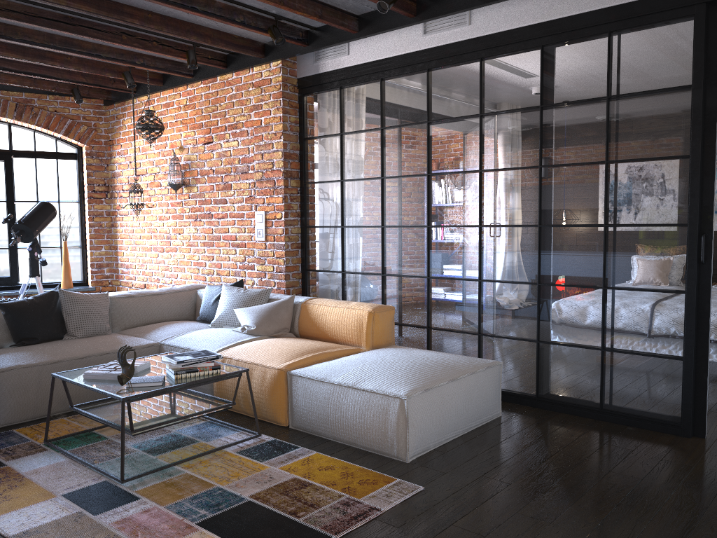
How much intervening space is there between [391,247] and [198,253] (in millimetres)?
2252

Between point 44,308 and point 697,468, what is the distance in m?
4.21

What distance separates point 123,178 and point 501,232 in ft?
15.0

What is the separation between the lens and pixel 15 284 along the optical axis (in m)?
6.89

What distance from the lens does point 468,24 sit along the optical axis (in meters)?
4.18

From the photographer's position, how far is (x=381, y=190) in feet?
15.7

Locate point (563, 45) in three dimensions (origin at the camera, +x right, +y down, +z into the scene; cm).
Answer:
(126, -140, 381)

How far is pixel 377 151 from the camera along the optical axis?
4.80m

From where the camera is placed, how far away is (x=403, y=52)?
4.55 metres

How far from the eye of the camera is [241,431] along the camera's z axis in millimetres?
3622

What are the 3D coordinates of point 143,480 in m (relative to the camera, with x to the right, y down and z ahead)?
(-1.02, 0.98, 2.95)

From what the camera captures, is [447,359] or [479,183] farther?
[479,183]

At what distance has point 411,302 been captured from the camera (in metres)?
4.69

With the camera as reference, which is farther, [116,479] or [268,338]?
[268,338]

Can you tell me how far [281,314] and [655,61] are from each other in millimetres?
2916

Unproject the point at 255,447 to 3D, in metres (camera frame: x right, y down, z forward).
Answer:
(-0.56, 0.95, 3.37)

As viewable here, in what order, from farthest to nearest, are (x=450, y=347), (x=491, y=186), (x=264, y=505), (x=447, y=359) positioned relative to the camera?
(x=450, y=347) → (x=491, y=186) → (x=447, y=359) → (x=264, y=505)

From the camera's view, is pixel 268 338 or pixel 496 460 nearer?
pixel 496 460

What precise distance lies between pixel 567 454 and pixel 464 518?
95cm

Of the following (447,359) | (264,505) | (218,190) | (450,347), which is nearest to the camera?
(264,505)

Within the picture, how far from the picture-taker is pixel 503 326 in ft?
13.8

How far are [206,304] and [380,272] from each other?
1.50m

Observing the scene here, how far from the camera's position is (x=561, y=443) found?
134 inches
